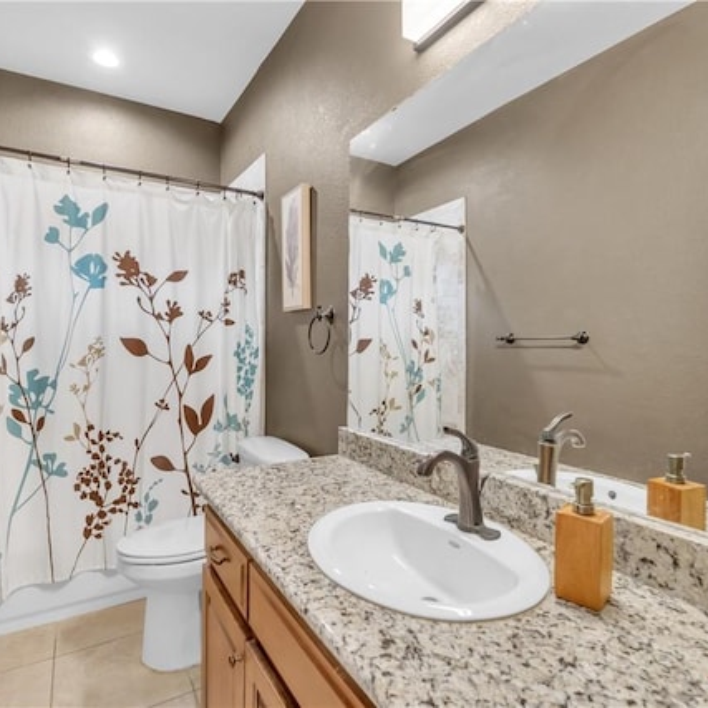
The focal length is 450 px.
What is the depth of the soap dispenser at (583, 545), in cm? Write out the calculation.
Edges: (585, 478), (582, 607)
Actual span: about 19.2 cm
Span in pixels = sqrt((585 - 582)^2 + (607 - 478)^2) = 129 px
Distance from the camera = focal length * actual span / span in pixels = 450 * 19.2 / 129 = 67.0 cm
